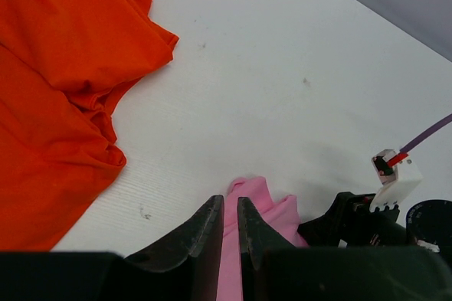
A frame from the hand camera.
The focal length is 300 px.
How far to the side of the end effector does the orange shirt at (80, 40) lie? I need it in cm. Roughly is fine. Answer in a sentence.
The lateral move that lines the hand up with the orange shirt is 18 cm left.
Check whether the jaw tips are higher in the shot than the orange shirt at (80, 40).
No.
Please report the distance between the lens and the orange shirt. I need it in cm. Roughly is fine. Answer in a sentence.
The orange shirt appears at a camera distance of 34 cm.
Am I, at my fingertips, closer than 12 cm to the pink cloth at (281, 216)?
No
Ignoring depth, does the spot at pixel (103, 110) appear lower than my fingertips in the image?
No.
